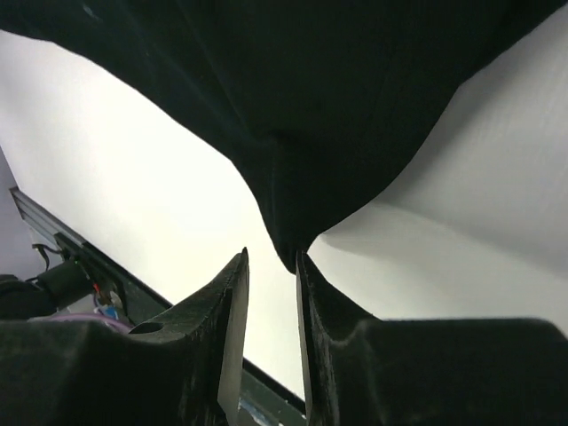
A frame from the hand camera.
From where the picture was taken, the spot at (27, 304) is about 46.4 cm away.
From where the picture was taken, the black cloth at (338, 106) is about 14.8 cm away.
From where the picture was taken, the spot at (18, 386) is about 3.1 cm away.
From where the picture was taken, the spot at (195, 92) is about 19.7 cm away.
From where the picture was taken, the spot at (330, 265) is about 21.4 cm away.
From where the picture was taken, the spot at (530, 178) is about 12.9 cm away.
The z-distance from the camera to the spot at (469, 93) is 12.8 cm.
